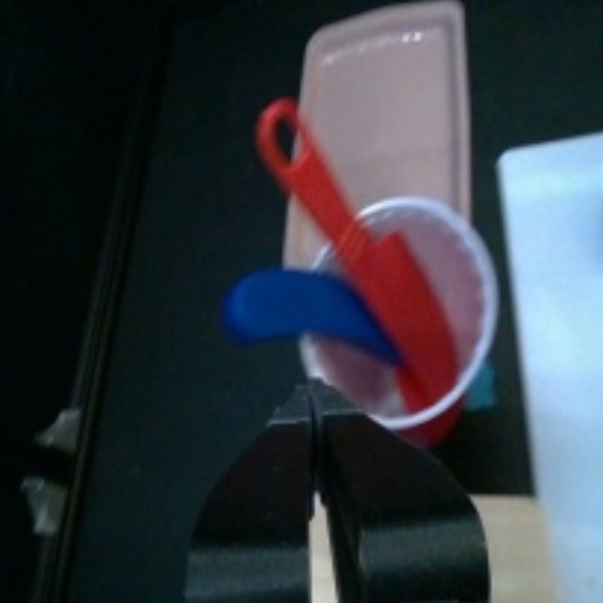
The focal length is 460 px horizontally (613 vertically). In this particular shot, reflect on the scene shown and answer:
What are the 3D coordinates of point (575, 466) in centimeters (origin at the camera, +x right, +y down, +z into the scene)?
(16.6, 7.5, 27.4)

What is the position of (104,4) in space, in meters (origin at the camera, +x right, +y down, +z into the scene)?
(-0.191, -0.216, 0.452)

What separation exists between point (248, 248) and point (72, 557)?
0.237 meters

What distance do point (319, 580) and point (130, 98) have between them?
428mm

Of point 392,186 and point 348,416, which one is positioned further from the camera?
point 392,186

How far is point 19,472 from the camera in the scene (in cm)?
34.3

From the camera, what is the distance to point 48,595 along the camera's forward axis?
1.122ft

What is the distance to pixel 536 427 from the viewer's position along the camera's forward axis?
0.942 feet

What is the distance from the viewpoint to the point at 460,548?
0.232 feet

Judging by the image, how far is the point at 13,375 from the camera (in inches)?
13.62

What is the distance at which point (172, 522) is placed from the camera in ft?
1.121

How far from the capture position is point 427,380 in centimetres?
26.3

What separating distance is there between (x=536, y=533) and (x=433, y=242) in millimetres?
122

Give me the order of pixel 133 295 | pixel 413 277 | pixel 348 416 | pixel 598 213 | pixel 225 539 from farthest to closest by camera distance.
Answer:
pixel 133 295, pixel 598 213, pixel 413 277, pixel 348 416, pixel 225 539

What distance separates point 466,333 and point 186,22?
1.479 ft

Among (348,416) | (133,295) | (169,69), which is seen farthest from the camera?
(169,69)

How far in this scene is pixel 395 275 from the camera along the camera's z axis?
259 millimetres

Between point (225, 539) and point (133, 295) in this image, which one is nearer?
point (225, 539)

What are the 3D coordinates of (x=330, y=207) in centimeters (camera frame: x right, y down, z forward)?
(1.5, -3.5, 23.2)

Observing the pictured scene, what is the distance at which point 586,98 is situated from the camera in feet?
1.168

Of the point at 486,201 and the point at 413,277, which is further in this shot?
the point at 486,201

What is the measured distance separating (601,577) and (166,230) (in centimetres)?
39.3
